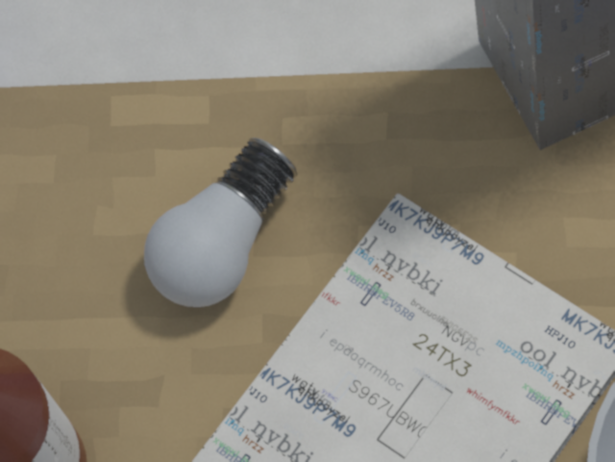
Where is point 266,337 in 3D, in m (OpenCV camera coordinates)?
(-0.017, 0.044, 0.882)

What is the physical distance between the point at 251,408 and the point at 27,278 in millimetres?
118

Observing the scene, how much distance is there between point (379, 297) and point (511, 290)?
0.177 ft

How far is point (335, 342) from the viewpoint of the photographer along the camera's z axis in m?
0.867

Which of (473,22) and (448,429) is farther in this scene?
(473,22)

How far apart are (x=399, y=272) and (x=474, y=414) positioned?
0.223 feet

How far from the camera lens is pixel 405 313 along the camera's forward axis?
0.868 metres

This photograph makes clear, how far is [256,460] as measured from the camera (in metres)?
0.852

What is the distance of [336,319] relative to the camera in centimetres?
87.1

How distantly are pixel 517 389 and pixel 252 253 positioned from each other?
0.129 meters

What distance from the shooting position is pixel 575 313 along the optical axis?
33.83 inches

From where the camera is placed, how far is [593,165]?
0.894 metres

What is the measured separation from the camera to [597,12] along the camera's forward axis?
0.809 metres

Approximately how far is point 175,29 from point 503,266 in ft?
0.617

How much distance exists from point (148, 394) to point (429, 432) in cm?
11.9

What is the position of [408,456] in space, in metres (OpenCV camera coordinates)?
(0.040, 0.089, 0.845)

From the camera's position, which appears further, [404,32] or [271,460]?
[404,32]

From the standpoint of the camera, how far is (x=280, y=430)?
85.6cm

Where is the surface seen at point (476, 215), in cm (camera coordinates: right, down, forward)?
(7.1, -0.7, 89.2)

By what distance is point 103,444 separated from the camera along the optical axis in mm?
873
